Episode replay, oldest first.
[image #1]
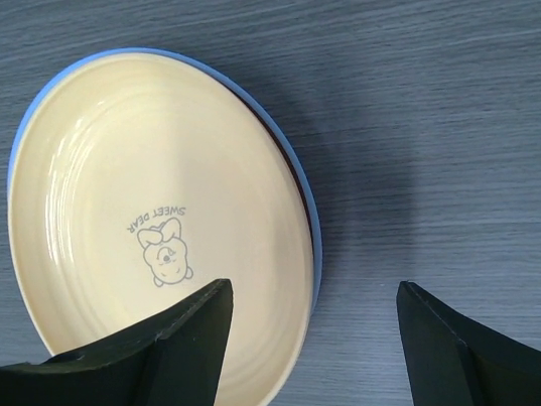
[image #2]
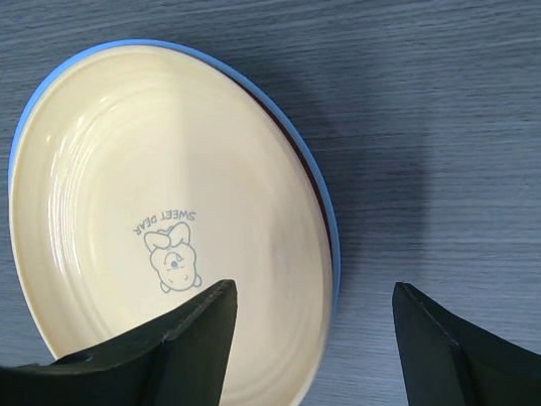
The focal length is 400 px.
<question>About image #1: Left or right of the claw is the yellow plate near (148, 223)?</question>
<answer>Left for the yellow plate near (148, 223).</answer>
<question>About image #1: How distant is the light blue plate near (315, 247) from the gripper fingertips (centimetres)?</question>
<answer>That's about 4cm.</answer>
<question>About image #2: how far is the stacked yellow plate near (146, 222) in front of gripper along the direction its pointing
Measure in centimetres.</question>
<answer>I'd say 7cm.</answer>
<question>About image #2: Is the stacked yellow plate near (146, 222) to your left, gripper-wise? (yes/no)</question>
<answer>yes</answer>
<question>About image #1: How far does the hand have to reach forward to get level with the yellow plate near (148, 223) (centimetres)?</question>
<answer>It's 7cm.</answer>
